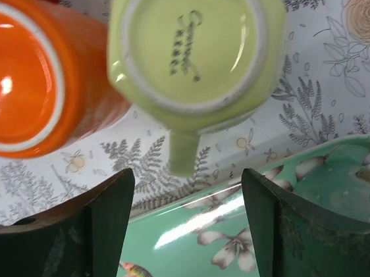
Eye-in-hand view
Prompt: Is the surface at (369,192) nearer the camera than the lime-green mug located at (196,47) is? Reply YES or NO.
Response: NO

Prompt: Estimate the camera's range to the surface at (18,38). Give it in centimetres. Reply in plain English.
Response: The surface at (18,38) appears at a camera distance of 11.7 centimetres.

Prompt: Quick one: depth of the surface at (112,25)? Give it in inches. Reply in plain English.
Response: The distance from the camera to the surface at (112,25) is 3.4 inches.

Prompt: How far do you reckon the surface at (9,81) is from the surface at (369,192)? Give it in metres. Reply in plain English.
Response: The segment joining the surface at (9,81) and the surface at (369,192) has a length of 0.197 metres.

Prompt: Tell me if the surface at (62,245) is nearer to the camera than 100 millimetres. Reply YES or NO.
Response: YES

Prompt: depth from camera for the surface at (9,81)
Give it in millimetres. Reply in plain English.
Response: Looking through the camera, the surface at (9,81) is about 125 millimetres away.

